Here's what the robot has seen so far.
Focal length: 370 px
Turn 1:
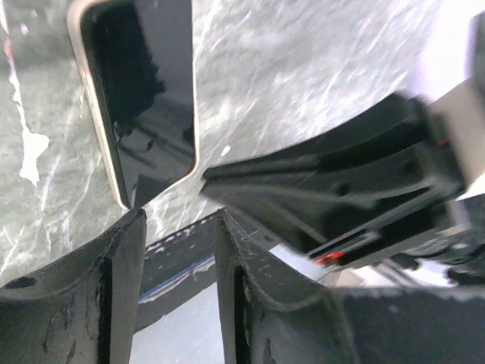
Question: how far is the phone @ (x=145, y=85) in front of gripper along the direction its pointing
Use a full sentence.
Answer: The axial distance from the jaws to the phone @ (x=145, y=85) is 9.6 centimetres.

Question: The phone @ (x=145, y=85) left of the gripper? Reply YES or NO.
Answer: YES

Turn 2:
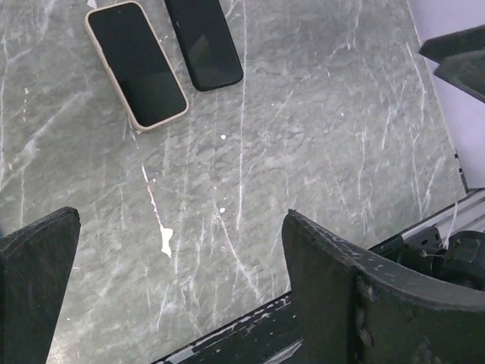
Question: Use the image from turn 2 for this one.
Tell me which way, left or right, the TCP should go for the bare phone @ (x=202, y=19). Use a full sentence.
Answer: The side of the gripper that the bare phone @ (x=202, y=19) is on is the right.

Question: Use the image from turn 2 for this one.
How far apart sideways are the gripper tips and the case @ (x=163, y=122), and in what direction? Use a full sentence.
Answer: The lateral move that lines the hand up with the case @ (x=163, y=122) is 3.3 centimetres left.

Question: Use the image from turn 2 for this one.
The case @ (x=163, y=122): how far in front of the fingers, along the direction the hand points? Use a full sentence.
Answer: Counting only the direction the gripper points, the case @ (x=163, y=122) is ahead of the jaw tips by 24.2 centimetres.

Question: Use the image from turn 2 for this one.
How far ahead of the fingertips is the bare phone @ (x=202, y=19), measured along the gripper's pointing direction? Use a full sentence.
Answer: Only counting the approach direction, the bare phone @ (x=202, y=19) is forward of the fingertip plane by 37.7 centimetres.

